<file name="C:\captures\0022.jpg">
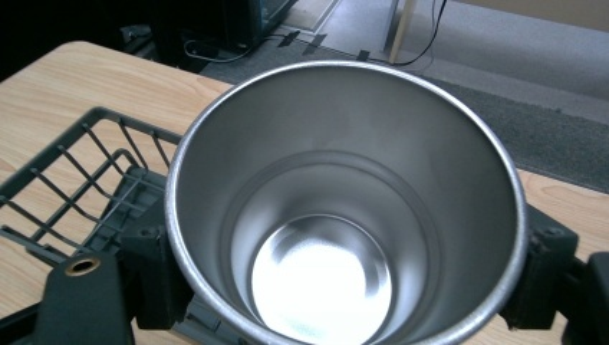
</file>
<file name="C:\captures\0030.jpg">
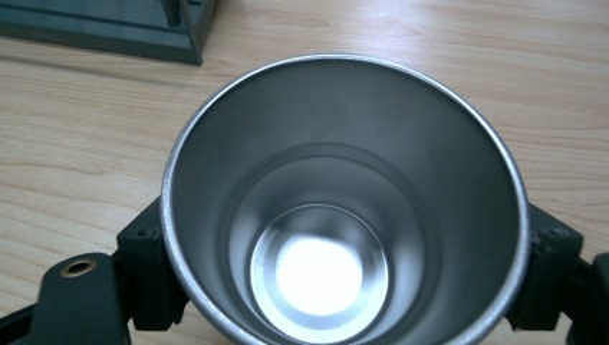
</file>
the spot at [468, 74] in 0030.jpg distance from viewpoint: 0.7 feet
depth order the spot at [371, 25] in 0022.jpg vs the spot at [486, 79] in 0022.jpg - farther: the spot at [371, 25] in 0022.jpg
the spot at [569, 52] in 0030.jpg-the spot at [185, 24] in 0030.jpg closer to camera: the spot at [185, 24] in 0030.jpg
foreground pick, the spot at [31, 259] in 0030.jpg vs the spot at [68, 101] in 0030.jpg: the spot at [31, 259] in 0030.jpg
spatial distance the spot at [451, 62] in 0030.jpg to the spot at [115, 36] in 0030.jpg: 0.7 feet
